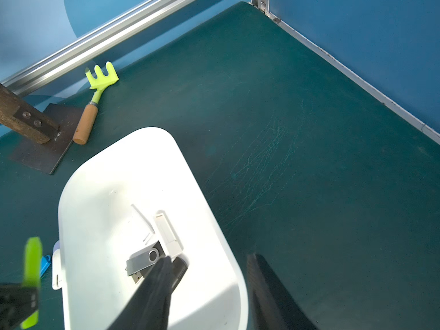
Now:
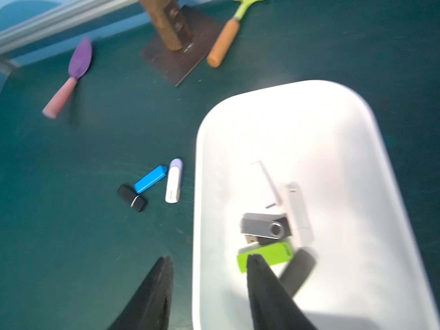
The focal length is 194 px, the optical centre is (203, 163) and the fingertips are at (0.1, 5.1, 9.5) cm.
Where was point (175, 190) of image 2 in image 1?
[60, 273]
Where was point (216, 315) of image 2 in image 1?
out of view
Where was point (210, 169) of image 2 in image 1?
[82, 232]
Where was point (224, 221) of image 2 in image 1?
[112, 273]
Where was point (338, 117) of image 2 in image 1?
[165, 149]
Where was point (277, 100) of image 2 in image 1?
[121, 153]
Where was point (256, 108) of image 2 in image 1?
[109, 165]
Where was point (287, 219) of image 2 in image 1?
[159, 241]
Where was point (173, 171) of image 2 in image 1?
[56, 255]
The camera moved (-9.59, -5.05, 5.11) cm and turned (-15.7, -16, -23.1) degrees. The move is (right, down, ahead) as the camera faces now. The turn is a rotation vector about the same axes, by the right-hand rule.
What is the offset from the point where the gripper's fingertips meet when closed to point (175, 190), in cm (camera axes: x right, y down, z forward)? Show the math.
Match in image 1: (60, 273)
Lens distortion: small
Corrected for the turn = (60, 273) rotated by (15.7, 16, 23.1) degrees = (122, 161)
Shift in x = 122 - 175 = -53 px
Pixels from centre = 122 - 203 = -81 px
Depth = (focal length * move right - pixels from centre * move ahead) / shift = (194 * (-9.59) - (-81) * 5.11) / (-53) = (-1860.46 - (-413.91)) / (-53) = -1446.55 / (-53) = 27.3 cm
Right of the camera ~ -4.1 cm
Down from the camera ~ 3.6 cm
From the fingertips = (right, down, depth) - fingertips = (-4.1, 3.6, 27.3) - (0.1, 5.1, 9.5) = (-4.2, -1.5, 17.8) cm
Between the fingers? no
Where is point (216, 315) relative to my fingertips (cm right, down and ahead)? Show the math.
Match in image 1: out of view, so can't triangulate
Depth ~ 18.4 cm
Right of the camera ~ 1.2 cm
Down from the camera ~ 13.5 cm
From the fingertips = (right, down, depth) - fingertips = (1.2, 13.5, 18.4) - (0.1, 5.1, 9.5) = (1.1, 8.4, 8.9) cm
Between the fingers? no
